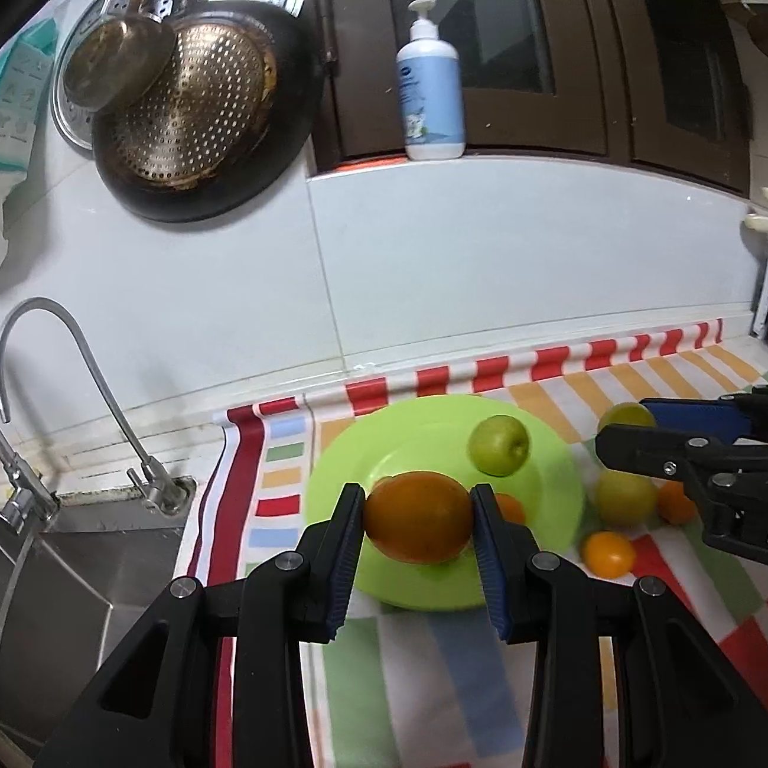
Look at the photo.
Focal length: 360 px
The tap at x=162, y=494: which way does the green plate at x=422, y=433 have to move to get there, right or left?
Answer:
left
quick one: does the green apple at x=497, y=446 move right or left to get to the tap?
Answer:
left
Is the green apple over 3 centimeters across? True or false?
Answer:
true
